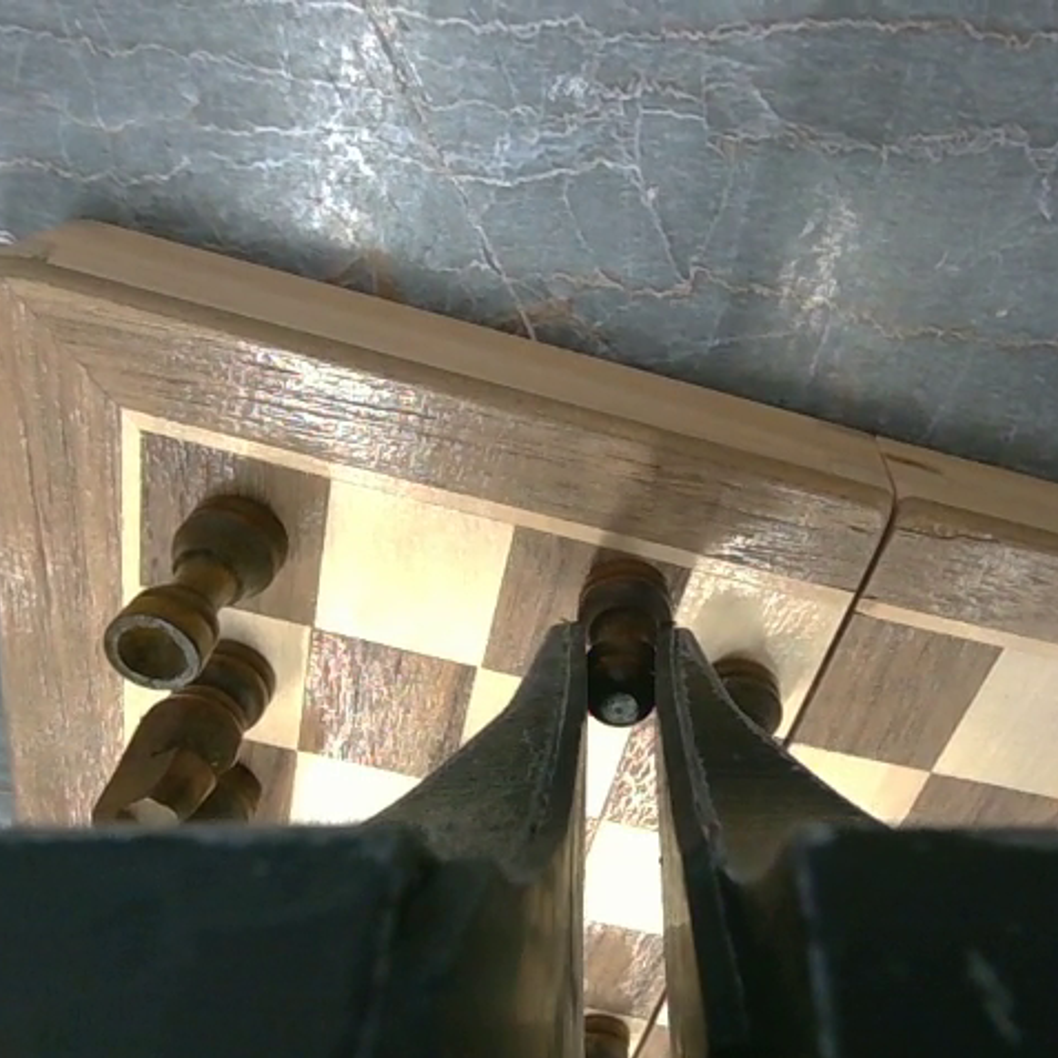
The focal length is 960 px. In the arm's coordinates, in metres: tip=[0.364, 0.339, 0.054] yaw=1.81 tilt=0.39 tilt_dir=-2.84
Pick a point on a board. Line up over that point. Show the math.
Board: at (1003, 626)
Spot straight below the gripper: (630, 528)
Gap right in the picture ≈ 0.064 m
Gap up in the picture ≈ -0.005 m
Picture right, in the arm's axes = (cos(yaw), sin(yaw)) = (cos(1.81), sin(1.81)) = (-0.237, 0.972)
Picture up, in the arm's axes = (-sin(yaw), cos(yaw)) = (-0.972, -0.237)
Move = gap right · picture right + gap up · picture up = 0.064 · (-0.237, 0.972) + (-0.005) · (-0.972, -0.237) = (-0.010, 0.063) m
Target = tip + move = (0.364, 0.339) + (-0.010, 0.063) = (0.354, 0.402) m
Distance to move = √((-0.010)² + 0.063²) = 0.064 m
Already lined up (within 0.02 m)? 0.064 ≥ 0.02, so no
